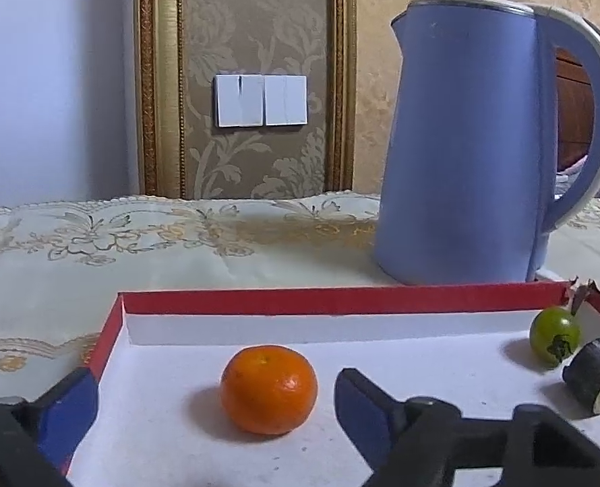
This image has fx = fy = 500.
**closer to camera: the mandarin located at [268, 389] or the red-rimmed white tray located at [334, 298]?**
The mandarin

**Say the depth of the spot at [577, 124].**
129.1 centimeters

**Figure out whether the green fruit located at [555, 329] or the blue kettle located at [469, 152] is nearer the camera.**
The green fruit

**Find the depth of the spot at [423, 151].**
37.5 centimeters

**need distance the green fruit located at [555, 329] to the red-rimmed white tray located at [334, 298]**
14.1 centimeters

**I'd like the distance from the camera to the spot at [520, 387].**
26.7 centimeters

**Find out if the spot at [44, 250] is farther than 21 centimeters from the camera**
Yes

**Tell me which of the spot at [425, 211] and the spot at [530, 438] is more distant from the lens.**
The spot at [425, 211]

